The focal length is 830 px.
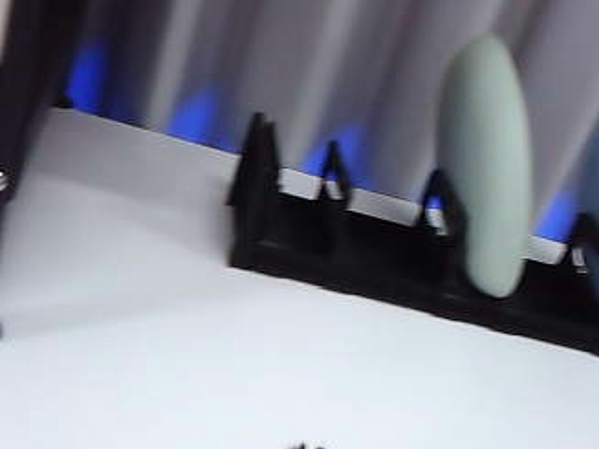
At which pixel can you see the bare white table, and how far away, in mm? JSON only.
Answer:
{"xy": [76, 438], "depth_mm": 396}

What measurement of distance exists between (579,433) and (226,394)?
25.1cm

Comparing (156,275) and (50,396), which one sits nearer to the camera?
(50,396)

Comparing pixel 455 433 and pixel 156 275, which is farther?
pixel 156 275

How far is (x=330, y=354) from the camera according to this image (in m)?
0.539

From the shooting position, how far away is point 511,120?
0.557 m

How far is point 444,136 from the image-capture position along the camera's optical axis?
65.5cm

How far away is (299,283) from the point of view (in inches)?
24.06

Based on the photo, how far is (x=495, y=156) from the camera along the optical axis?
561mm

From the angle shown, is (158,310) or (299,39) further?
(299,39)

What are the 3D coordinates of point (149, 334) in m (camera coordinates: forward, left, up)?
(0.494, 0.090, -0.066)

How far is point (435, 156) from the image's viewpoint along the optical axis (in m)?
0.694

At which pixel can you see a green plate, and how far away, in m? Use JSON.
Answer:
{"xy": [486, 164], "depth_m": 0.567}

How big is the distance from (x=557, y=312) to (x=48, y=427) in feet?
1.408

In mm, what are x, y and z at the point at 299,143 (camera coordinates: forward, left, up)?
(799, 0, 76)

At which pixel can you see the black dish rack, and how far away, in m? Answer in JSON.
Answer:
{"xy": [385, 257], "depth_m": 0.651}

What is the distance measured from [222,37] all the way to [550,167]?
1.115 ft

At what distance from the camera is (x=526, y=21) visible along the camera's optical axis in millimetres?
790

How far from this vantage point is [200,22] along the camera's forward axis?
2.456ft

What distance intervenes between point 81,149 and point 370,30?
284mm
